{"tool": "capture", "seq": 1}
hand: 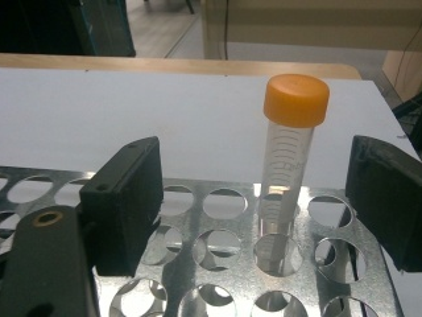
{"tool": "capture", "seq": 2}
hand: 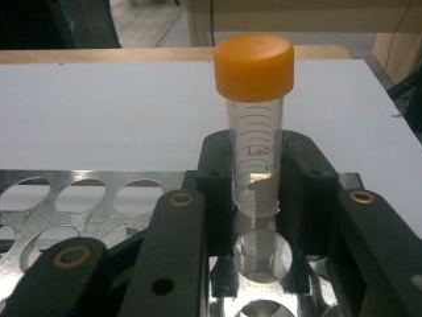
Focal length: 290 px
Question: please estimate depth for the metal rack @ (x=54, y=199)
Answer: The metal rack @ (x=54, y=199) lies at roughly 11.8 cm from the camera.

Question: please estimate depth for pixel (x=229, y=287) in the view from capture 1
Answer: The camera sees pixel (x=229, y=287) in the view from capture 1 at a depth of 8.7 cm.

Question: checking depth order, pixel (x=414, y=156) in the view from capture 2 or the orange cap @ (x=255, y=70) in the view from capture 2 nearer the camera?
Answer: Of pixel (x=414, y=156) in the view from capture 2 and the orange cap @ (x=255, y=70) in the view from capture 2, the camera is closer to the orange cap @ (x=255, y=70) in the view from capture 2.

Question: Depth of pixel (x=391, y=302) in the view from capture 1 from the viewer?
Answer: Looking through the camera, pixel (x=391, y=302) in the view from capture 1 is about 8.5 cm away.

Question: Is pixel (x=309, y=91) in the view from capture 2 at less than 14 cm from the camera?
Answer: No

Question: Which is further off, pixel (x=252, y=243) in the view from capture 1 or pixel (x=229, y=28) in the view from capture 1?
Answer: Of pixel (x=252, y=243) in the view from capture 1 and pixel (x=229, y=28) in the view from capture 1, the one sitting further away is pixel (x=229, y=28) in the view from capture 1.

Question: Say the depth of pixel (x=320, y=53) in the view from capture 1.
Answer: Pixel (x=320, y=53) in the view from capture 1 sits 219.8 cm from the camera.

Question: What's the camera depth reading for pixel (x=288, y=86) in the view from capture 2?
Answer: Pixel (x=288, y=86) in the view from capture 2 is at a depth of 6.8 cm.

